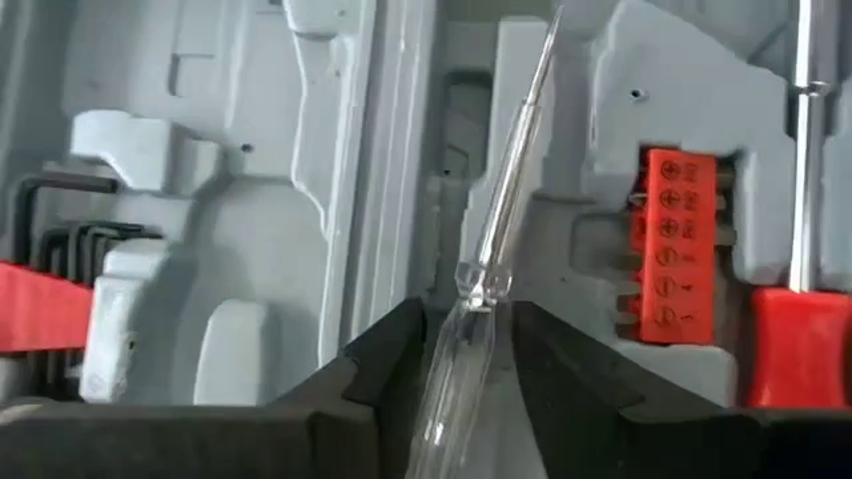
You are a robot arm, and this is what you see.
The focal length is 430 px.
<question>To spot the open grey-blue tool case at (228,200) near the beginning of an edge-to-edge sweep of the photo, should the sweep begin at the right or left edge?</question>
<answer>Left.</answer>
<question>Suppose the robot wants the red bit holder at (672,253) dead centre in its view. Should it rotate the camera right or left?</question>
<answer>Right.</answer>
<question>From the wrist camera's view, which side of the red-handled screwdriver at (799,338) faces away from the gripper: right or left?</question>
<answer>Right.</answer>
